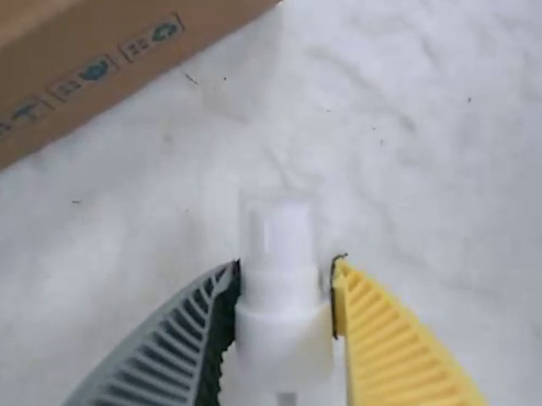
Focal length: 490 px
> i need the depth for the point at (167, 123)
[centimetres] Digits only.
18.1
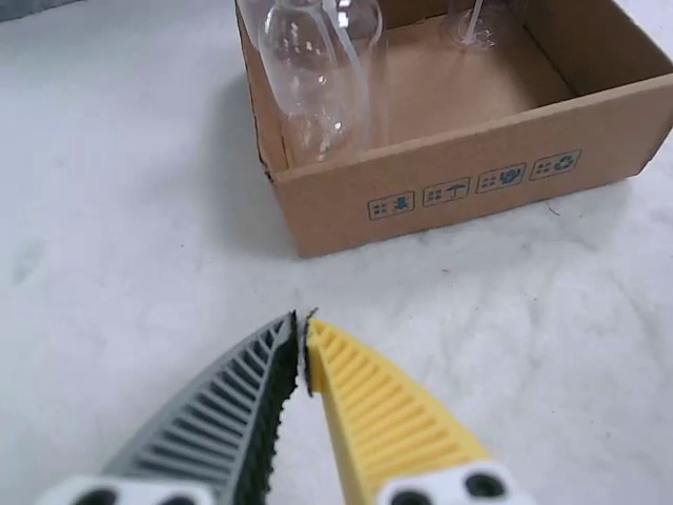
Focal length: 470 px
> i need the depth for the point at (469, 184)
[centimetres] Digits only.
20.3
